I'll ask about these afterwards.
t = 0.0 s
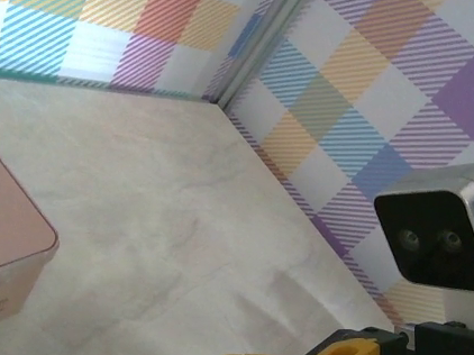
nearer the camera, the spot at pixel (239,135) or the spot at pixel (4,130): spot at pixel (4,130)
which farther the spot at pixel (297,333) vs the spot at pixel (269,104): spot at pixel (269,104)
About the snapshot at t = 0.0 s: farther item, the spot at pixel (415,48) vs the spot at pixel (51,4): spot at pixel (415,48)
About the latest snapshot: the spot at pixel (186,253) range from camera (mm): 501
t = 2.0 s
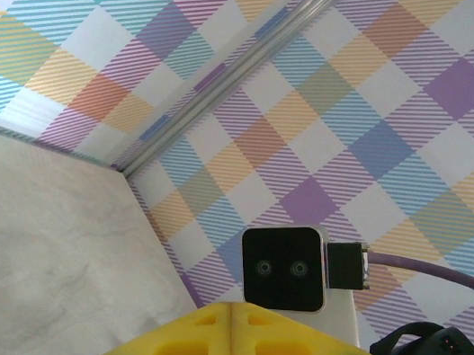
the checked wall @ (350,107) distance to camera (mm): 729
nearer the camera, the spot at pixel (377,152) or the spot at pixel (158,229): spot at pixel (377,152)
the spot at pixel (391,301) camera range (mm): 639
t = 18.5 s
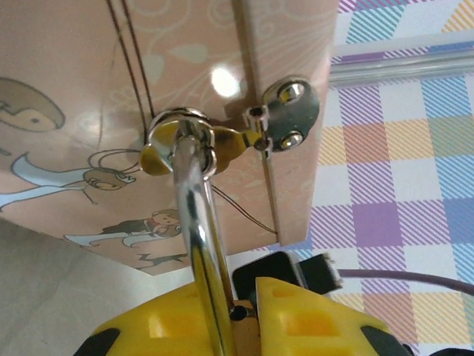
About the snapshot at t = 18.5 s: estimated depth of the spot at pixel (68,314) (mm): 155
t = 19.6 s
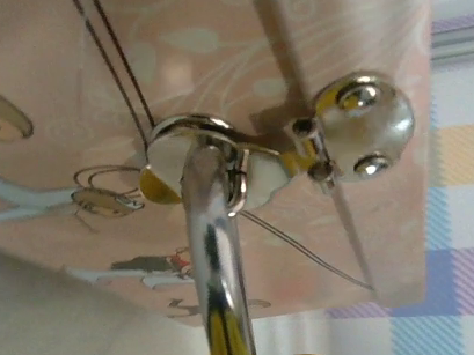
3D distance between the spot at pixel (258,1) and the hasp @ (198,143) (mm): 20
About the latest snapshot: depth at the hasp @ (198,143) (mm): 61
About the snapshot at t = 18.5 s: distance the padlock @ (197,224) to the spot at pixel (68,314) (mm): 143
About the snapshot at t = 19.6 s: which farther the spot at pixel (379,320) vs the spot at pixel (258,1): spot at pixel (379,320)
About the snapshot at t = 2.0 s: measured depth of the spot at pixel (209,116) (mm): 838
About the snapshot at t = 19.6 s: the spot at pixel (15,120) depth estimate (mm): 63
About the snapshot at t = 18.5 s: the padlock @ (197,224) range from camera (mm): 53
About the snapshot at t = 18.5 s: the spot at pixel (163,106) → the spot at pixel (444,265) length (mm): 692
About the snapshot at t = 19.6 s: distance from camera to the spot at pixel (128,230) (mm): 90
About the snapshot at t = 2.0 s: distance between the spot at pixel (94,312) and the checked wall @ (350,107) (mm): 595
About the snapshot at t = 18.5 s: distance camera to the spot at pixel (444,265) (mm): 585
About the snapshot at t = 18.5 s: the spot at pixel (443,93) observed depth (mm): 660
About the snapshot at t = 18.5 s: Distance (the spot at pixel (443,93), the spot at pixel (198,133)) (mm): 772
